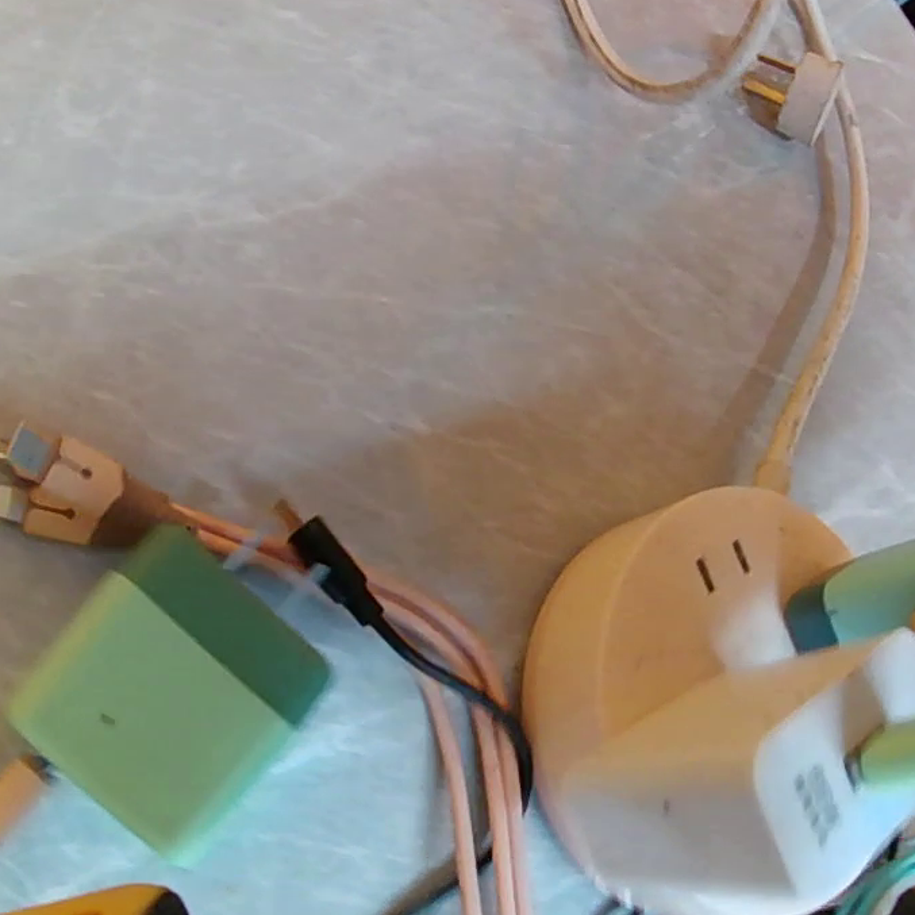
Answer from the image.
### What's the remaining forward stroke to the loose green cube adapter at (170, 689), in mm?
Approximately 49 mm.

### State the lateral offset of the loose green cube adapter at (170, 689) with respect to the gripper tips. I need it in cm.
Best guess: 4.9 cm left.

